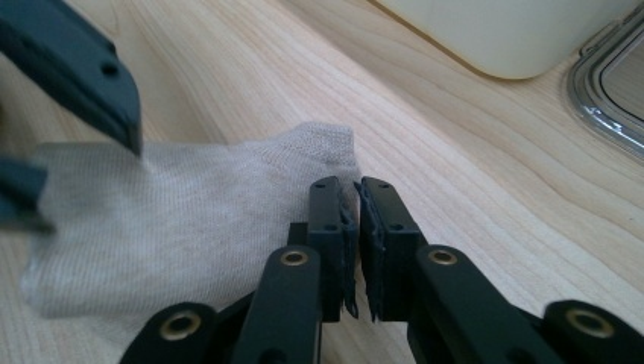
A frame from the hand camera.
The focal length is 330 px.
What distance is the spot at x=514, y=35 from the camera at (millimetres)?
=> 139 millimetres.
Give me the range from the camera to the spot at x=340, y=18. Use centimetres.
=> 18.5 centimetres.
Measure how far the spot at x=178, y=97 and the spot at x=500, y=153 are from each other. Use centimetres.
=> 14.6 centimetres.
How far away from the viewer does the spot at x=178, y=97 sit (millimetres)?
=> 154 millimetres.
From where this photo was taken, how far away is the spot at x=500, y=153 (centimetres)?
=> 14.0 centimetres.
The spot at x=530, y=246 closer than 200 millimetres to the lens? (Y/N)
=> Y.
